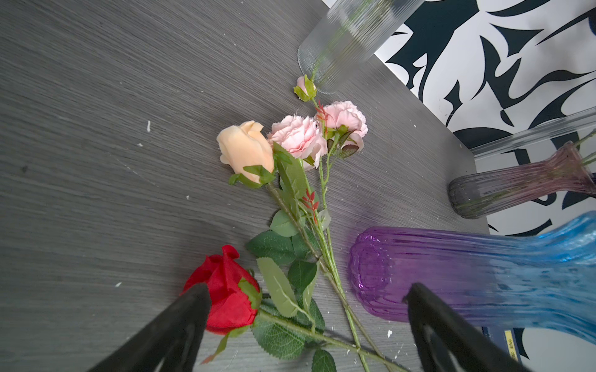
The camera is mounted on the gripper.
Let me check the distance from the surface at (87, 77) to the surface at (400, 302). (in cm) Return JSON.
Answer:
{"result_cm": 36}
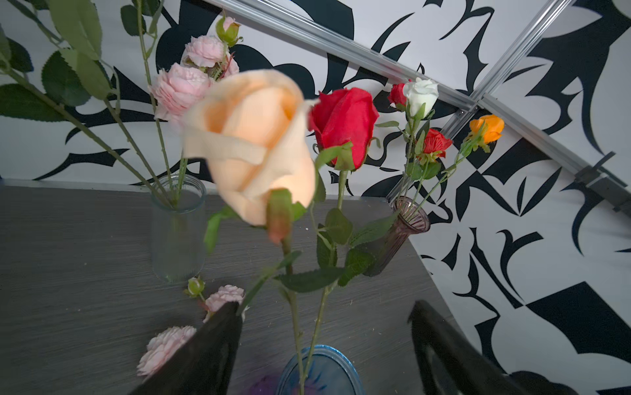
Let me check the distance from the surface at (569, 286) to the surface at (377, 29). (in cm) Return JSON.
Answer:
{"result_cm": 68}
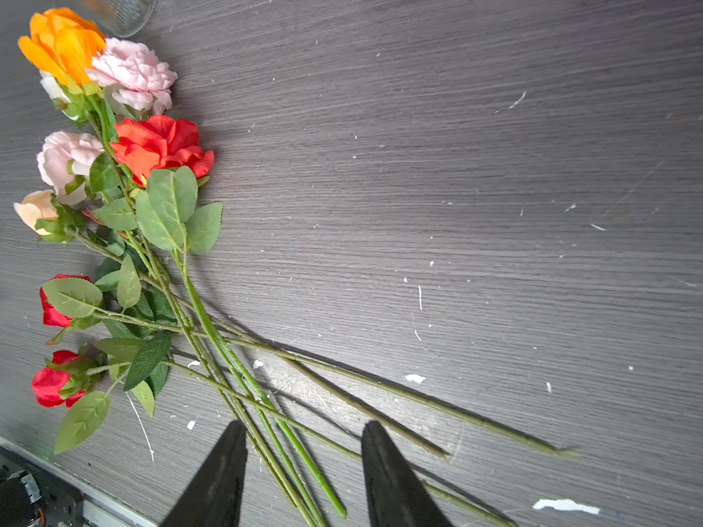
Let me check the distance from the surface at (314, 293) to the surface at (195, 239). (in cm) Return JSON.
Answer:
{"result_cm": 12}
